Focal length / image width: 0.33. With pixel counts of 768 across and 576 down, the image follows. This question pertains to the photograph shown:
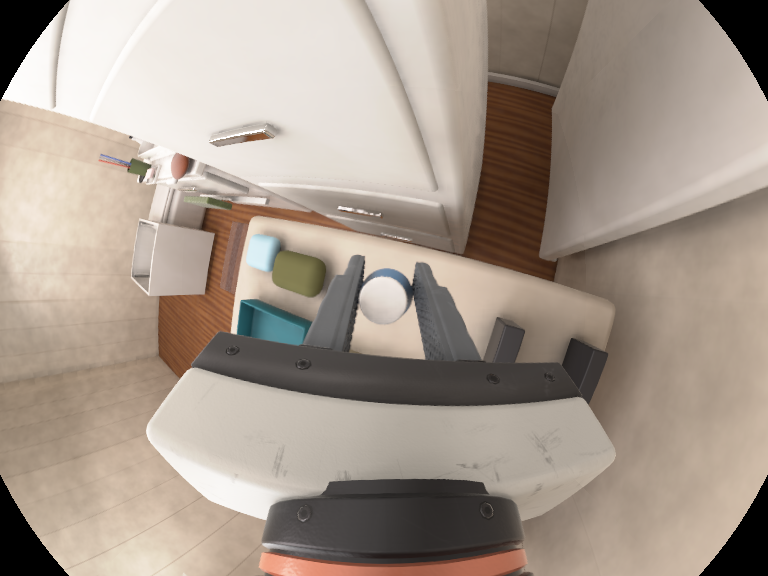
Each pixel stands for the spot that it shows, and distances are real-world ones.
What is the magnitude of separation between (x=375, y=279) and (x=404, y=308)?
0.022m

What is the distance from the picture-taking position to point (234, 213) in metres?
1.691

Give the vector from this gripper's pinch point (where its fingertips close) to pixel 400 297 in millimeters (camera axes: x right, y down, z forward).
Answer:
(5, 18, -73)

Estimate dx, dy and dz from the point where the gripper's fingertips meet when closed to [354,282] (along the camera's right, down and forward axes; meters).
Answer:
(-0.022, 0.009, -0.055)

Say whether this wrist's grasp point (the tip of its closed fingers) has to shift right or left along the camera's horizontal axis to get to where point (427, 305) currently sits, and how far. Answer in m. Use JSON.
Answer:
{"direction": "right", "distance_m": 0.021}

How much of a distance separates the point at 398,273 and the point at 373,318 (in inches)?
2.57

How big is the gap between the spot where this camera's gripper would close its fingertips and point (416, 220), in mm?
501

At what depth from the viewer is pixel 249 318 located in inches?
20.36

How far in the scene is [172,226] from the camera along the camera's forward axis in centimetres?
131.6

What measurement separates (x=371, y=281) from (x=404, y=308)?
0.074 feet

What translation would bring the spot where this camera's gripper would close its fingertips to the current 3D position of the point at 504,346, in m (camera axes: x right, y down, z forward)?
(0.150, 0.087, 0.090)

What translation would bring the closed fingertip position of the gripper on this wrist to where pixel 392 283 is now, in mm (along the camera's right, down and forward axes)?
(0, 10, -73)

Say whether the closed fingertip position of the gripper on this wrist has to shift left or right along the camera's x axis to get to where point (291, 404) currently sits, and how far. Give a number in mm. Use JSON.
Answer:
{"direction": "left", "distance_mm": 27}

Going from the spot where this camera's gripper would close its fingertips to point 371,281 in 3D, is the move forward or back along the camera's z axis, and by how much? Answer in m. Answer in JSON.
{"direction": "back", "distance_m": 0.072}

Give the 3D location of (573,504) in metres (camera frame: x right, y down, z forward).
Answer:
(0.445, 0.509, 0.329)

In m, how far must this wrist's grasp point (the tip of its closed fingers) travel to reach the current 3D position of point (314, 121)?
0.193

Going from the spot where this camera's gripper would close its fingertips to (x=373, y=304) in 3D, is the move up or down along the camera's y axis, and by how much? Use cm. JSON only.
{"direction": "down", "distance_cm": 2.1}

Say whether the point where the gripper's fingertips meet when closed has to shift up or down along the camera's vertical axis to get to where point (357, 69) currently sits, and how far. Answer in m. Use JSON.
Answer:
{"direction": "up", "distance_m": 0.149}

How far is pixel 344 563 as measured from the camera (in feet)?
0.073

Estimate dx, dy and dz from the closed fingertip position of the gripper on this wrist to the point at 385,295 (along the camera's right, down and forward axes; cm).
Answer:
(-0.3, 1.7, -7.3)
